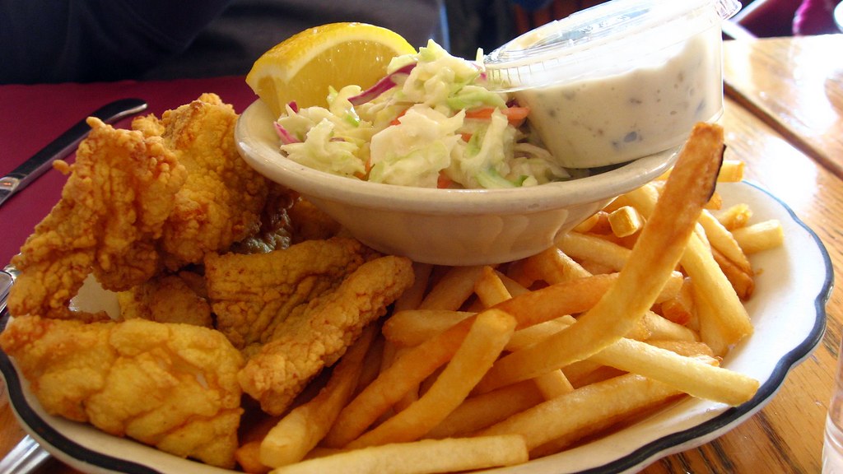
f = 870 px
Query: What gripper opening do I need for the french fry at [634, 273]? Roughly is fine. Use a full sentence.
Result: The real width of the french fry at [634, 273] is roughly 1 cm.
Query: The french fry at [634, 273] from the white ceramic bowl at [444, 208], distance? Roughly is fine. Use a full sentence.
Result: distance from the french fry at [634, 273] to the white ceramic bowl at [444, 208] is roughly 5 cm
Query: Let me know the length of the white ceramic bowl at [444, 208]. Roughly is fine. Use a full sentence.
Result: Along its longest axis, the white ceramic bowl at [444, 208] measures 12 cm.
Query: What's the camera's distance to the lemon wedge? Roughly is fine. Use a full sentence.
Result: In this image, the depth of the lemon wedge is roughly 31 cm.
